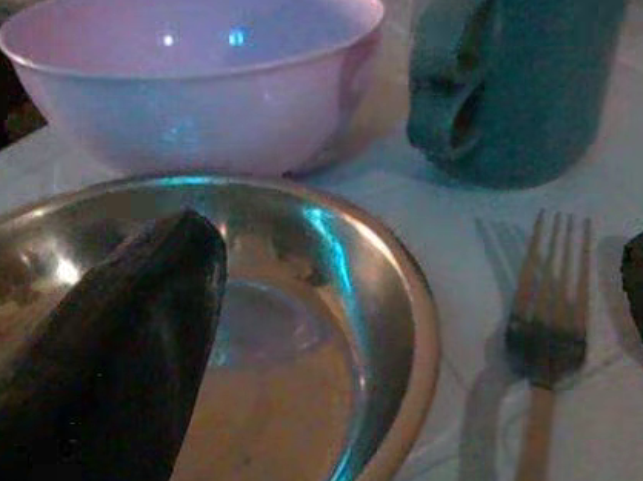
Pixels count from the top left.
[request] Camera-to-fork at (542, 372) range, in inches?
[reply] It's about 6.1 inches away.
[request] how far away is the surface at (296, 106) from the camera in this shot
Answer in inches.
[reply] The depth is 7.7 inches.
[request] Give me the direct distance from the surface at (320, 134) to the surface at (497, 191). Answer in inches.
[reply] Just about 2.6 inches.
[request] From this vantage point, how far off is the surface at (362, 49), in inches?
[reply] It's 8.0 inches away.
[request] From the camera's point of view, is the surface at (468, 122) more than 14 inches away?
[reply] nope
